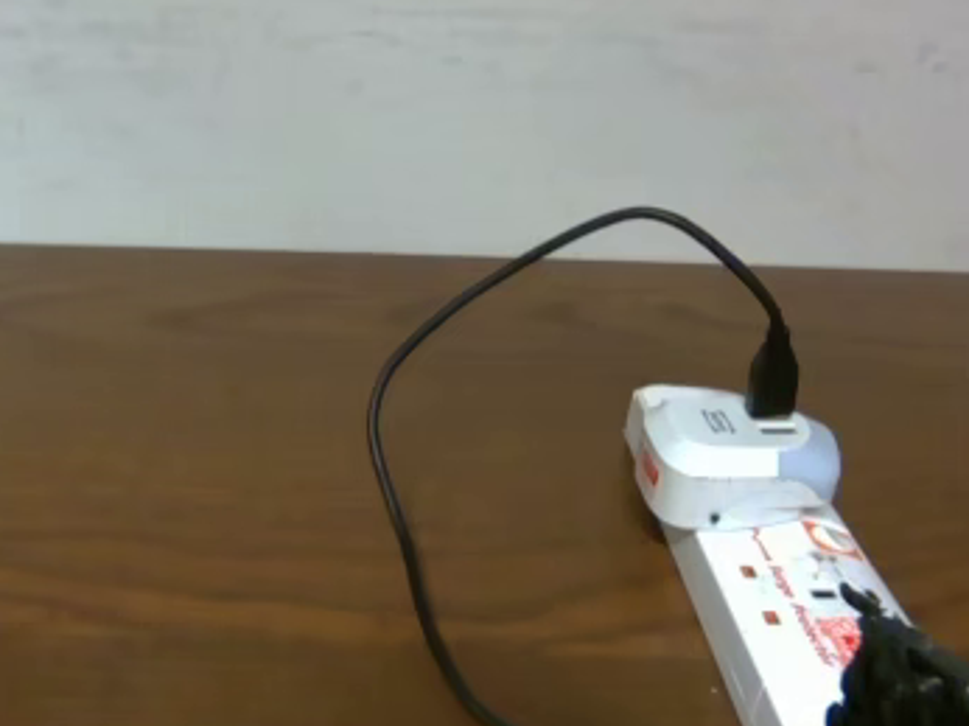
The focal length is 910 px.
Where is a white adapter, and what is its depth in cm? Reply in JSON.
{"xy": [737, 477], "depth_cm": 33.0}
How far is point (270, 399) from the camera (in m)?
0.452
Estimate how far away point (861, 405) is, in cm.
45.2
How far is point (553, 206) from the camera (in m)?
0.583
